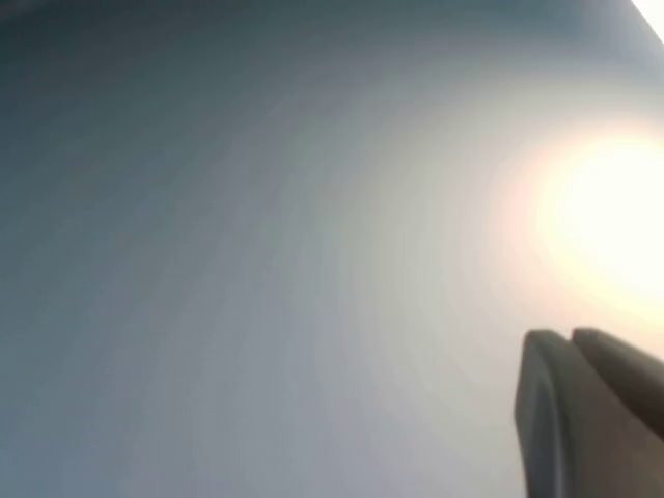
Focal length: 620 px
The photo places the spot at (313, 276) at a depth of 75.3cm.
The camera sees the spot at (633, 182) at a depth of 83.4cm.
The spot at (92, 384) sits 68.6cm from the camera.
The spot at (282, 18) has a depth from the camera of 93.4cm.
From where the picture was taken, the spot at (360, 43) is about 92.1cm away.
